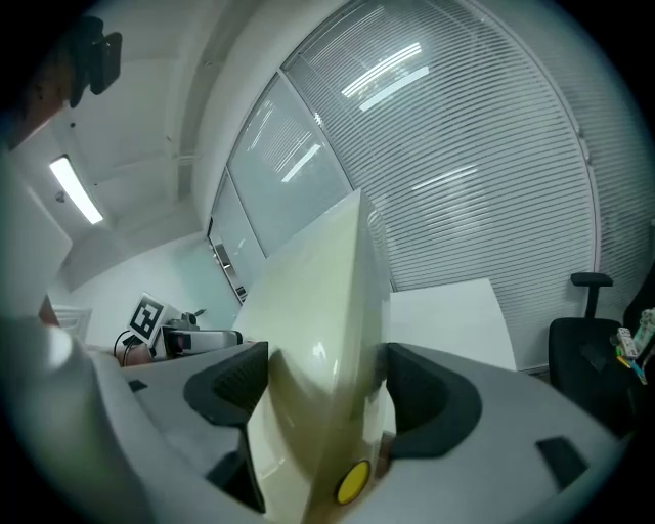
Need depth of the point at 224,317 from the camera. (in millimetres) 2476 mm
i need the depth for the point at 303,184
(in millimetres) 871 mm
What distance is the point at 335,131 from the camera at (millimetres)? 640 mm
I want to know how far the point at 447,256 is from the point at 243,154. (in millimetres) 1654 mm
Which is farther from the spot the photo was taken from, the point at 447,256 or the point at 243,154? The point at 243,154
Say the depth of the point at 228,310. (in millimetres) 2574 mm
I'm checking: the point at 459,197 further than 300 mm from the camera? True or false? True
